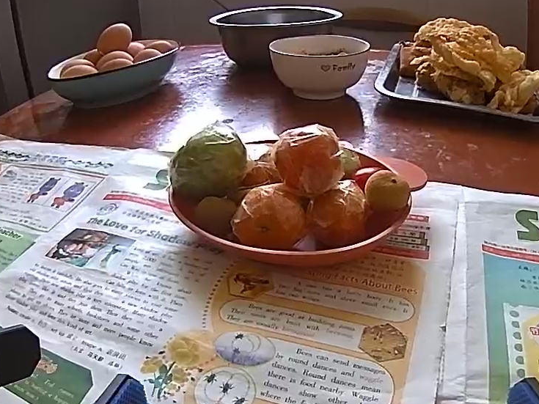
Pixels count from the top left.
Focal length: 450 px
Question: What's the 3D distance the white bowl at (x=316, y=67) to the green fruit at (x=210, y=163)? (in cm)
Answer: 23.4 centimetres

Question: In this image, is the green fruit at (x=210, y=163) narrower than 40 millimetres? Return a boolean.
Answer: false

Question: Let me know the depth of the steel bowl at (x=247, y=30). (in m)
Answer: 0.514 metres

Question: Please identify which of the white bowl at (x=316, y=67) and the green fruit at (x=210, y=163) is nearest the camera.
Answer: the green fruit

